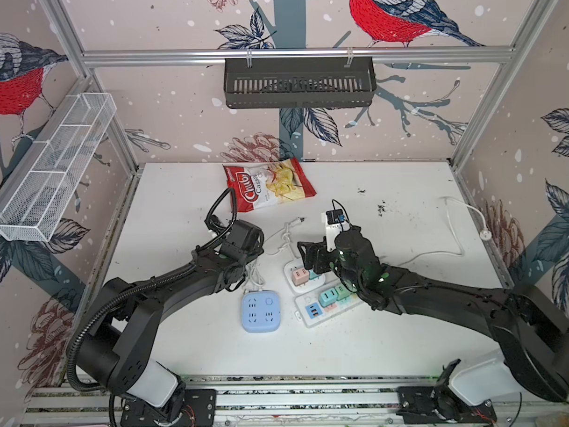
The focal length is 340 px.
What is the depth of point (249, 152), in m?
1.245
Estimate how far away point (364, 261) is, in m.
0.649
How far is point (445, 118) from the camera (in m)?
1.136
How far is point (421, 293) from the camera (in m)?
0.576
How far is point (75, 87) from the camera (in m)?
0.937
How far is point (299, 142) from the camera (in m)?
1.218
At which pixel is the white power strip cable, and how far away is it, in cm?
(485, 235), 101.7 cm
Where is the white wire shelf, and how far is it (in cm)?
(84, 121), 92.0 cm
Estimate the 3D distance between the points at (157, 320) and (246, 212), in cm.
63.3
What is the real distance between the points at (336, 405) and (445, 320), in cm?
37.2
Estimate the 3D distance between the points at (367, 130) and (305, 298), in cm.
62.3
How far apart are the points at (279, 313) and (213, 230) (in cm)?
27.4
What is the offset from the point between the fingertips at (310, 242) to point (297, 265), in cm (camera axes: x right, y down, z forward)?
-2.9, 7.5, 7.7
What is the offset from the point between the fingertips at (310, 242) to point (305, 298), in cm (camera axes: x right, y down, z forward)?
-1.2, 14.7, 1.7
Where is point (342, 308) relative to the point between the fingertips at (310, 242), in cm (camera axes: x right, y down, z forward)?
8.2, 16.9, 0.0
